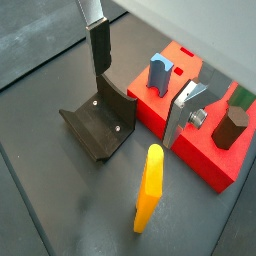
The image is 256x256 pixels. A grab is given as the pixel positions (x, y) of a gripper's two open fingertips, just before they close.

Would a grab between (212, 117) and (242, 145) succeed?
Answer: Yes

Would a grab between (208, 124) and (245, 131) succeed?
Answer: Yes

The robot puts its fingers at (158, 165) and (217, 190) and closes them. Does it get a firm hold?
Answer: No

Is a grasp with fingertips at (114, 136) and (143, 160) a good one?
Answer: No

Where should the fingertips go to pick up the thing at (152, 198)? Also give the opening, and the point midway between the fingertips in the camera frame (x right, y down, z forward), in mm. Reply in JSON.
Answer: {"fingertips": [[132, 180], [167, 188]], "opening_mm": 38, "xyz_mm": [27, 45, 167]}

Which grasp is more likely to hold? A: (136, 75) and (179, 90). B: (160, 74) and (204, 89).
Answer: A

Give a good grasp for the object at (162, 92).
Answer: [[144, 73], [173, 80]]

